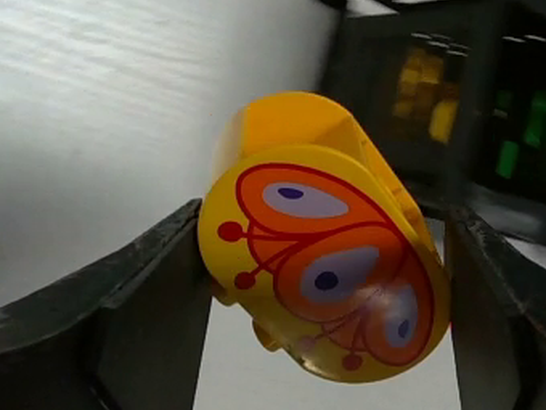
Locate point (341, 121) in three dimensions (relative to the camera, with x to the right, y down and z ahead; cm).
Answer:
(1.5, -1.8, 13.5)

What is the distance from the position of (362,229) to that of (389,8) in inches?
8.33

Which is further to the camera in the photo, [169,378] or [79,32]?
[79,32]

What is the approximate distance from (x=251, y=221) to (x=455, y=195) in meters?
0.13

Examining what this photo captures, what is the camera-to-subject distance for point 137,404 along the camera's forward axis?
100mm

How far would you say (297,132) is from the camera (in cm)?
13.1

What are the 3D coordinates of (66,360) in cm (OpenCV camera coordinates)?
(-2.3, 1.8, 7.7)

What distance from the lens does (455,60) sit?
24.5cm

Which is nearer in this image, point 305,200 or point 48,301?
point 48,301

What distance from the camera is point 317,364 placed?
0.452ft

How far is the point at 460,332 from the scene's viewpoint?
0.13 meters

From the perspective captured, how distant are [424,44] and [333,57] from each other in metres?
0.08

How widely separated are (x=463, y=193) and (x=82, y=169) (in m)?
0.17

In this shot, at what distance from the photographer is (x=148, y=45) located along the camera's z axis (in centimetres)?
30.0

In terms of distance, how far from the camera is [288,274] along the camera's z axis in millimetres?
128

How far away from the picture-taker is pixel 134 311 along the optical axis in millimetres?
97
